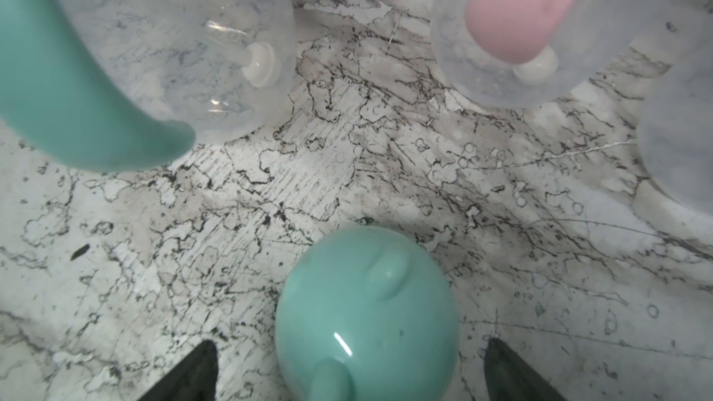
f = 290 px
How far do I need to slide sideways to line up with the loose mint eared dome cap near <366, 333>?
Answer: right 0.003 m
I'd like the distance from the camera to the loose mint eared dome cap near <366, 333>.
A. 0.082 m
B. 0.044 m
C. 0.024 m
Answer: A. 0.082 m
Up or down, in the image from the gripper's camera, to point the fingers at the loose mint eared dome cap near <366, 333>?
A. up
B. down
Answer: A. up
